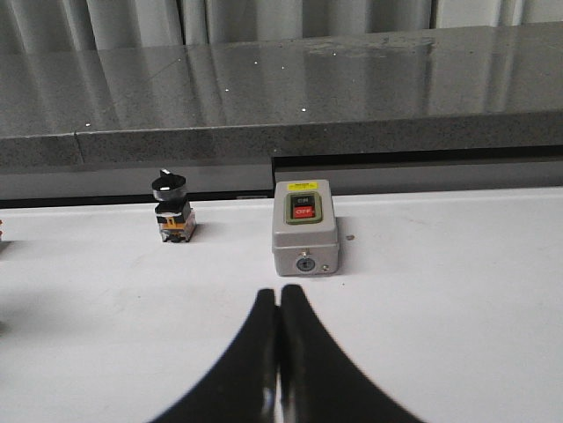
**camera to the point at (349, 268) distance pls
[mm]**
Roughly 400 mm.

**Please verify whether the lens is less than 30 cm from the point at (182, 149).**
No.

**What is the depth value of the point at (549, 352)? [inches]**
Roughly 11.9 in.

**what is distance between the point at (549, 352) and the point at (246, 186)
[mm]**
Roughly 347 mm.

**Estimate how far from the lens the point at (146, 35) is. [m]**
Roughly 1.055 m.

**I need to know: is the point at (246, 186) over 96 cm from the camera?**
No.

